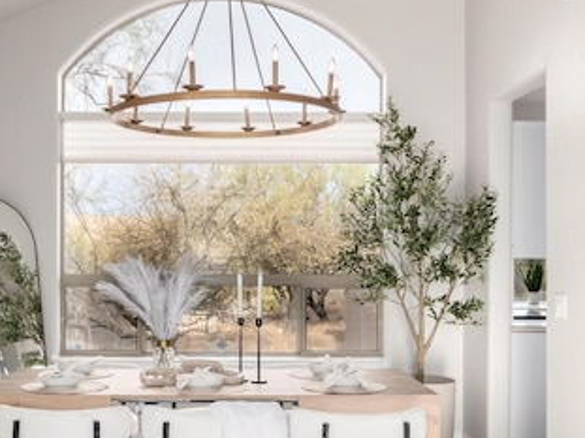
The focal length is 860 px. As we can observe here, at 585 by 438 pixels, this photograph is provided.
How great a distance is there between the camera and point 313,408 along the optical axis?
3.61 m

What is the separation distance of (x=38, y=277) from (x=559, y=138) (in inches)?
139

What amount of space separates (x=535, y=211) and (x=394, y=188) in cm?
91

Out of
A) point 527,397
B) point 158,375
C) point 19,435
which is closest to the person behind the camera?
point 19,435

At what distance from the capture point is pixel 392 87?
6.09 metres

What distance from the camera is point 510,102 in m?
5.59

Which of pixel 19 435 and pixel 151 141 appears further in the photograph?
pixel 151 141

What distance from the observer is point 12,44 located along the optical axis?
5.97 m

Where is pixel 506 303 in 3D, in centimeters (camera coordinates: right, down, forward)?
(137, 54, 559)

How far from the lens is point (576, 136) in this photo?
424 centimetres

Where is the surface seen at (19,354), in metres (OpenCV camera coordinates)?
(-1.83, 0.91, 5.65)

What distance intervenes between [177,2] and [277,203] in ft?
5.25

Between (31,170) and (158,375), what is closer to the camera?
(158,375)

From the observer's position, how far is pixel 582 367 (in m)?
4.14

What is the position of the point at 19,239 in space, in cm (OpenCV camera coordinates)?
(-187, 14, 579)

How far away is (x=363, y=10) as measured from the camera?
20.1 ft

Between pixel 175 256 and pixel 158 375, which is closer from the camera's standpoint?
pixel 158 375

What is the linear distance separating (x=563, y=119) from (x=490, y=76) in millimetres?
1265

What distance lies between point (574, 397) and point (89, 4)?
4091 millimetres

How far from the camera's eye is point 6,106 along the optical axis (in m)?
5.94

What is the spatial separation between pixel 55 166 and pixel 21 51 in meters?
0.85

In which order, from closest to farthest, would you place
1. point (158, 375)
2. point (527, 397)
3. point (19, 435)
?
point (19, 435) < point (158, 375) < point (527, 397)

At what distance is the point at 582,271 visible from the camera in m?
4.15
